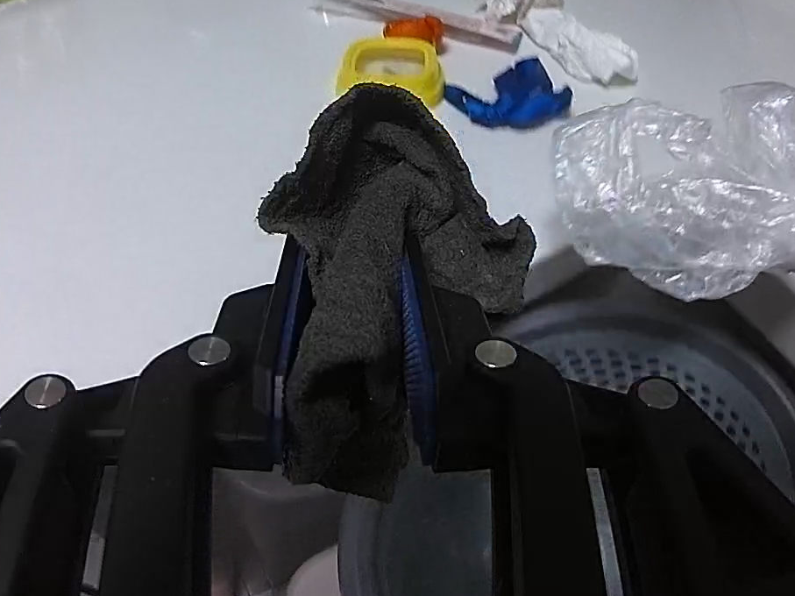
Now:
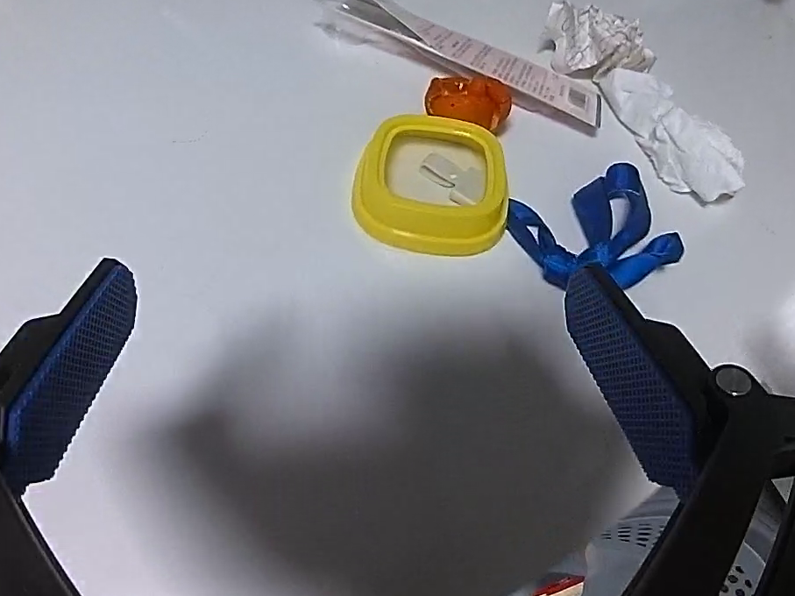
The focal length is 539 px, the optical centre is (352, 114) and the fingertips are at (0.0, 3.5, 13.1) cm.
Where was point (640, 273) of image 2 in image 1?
[537, 112]
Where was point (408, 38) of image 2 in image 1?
[373, 3]
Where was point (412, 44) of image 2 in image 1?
[375, 8]
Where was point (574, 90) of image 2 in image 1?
[500, 29]
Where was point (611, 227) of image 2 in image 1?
[519, 91]
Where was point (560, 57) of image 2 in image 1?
[490, 11]
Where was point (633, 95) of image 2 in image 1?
[543, 24]
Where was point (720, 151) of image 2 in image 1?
[610, 44]
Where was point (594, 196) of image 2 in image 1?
[509, 78]
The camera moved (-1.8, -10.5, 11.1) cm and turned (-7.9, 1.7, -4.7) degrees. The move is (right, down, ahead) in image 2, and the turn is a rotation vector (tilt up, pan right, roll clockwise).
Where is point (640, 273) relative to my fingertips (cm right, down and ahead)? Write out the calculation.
Same point in image 1: (537, 112)
Lens distortion: too large to triangulate
Depth by eye ≈ 20.2 cm
Right of the camera ≈ 12.4 cm
Down from the camera ≈ 6.9 cm
From the fingertips = (right, down, depth) - fingertips = (12.4, 6.9, 20.2) - (0.0, 3.5, 13.1) = (12.4, 3.4, 7.1) cm
Would closing now pinch that exact spot? no
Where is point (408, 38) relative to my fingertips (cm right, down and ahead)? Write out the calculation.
Same point in image 1: (373, 3)
Lens distortion: small
With the camera's turn undone = (373, 3) rotated by (7.9, -1.7, 4.7) degrees = (370, -75)
Shift in y = -75 - 38 = -113 px
Pixels from centre = -75 - 114 = -189 px
Depth = (focal length · move down - pixels from centre · move ahead) / shift = (539 · (-10.5) - (-189) · 11.1) / (-113) = (-5659.5 - (-2097.9)) / (-113) = -3561.6 / (-113) = 31.5 cm
Right of the camera = (x - centre x) · depth / focal length = (408 - 352) · 31.5 / 539 = 3.3 cm
Down from the camera = (y - centre y) · depth / focal length = (38 - 114) · 31.5 / 539 = -4.4 cm
From the fingertips = (right, down, depth) - fingertips = (3.3, -4.4, 31.5) - (0.0, 3.5, 13.1) = (3.3, -7.9, 18.4) cm
Would closing now pinch that exact spot? no
